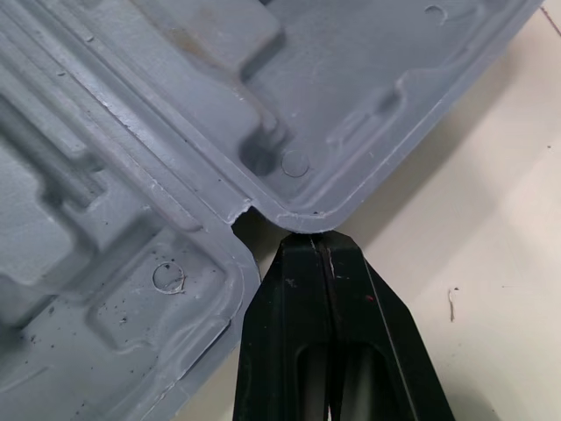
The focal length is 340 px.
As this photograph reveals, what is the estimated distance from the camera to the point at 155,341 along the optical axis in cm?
9.7

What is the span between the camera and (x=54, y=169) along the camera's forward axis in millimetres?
90

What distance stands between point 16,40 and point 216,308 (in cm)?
8.3

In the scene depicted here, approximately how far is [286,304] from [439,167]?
0.079 meters

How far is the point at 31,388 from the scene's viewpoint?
0.314 feet

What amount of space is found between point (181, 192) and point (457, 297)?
8.9cm

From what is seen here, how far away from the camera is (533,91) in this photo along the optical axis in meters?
0.113

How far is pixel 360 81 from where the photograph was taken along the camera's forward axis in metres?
0.110

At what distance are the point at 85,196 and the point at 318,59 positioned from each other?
0.082 meters

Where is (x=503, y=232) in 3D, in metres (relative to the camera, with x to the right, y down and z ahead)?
(0.074, 0.007, 0.113)

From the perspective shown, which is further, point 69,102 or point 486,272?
point 486,272

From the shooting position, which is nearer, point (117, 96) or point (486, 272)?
point (117, 96)

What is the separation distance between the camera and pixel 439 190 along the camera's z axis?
112 mm

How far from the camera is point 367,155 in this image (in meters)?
0.085

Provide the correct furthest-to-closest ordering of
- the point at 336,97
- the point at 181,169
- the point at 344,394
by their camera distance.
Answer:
1. the point at 336,97
2. the point at 181,169
3. the point at 344,394

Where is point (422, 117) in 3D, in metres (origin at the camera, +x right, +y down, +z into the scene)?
(0.035, -0.023, 0.085)

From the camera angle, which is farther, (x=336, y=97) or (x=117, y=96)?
(x=336, y=97)

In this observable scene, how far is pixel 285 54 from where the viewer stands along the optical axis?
0.360 feet

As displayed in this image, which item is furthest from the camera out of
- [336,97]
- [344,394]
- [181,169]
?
[336,97]

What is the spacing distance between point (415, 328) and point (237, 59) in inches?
3.30

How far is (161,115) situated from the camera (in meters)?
0.085

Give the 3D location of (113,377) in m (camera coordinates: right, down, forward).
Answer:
(-0.047, 0.047, 0.096)

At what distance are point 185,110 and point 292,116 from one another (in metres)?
0.033
